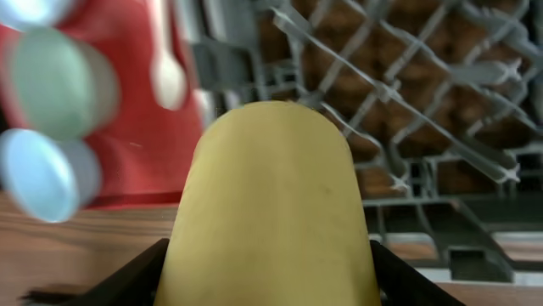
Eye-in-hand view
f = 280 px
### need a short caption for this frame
Yellowish object near a metal rack

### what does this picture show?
A blurry close-up of a yellowish object between dark gripper fingers, with a metal rack behind it and some pale cup-like items on a red surface to the left.

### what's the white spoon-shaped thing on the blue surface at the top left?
The surface under the white spoon-shaped thing is red, not blue.

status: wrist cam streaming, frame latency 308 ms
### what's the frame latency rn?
308 ms

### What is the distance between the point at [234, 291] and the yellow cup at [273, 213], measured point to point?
2.0 centimeters

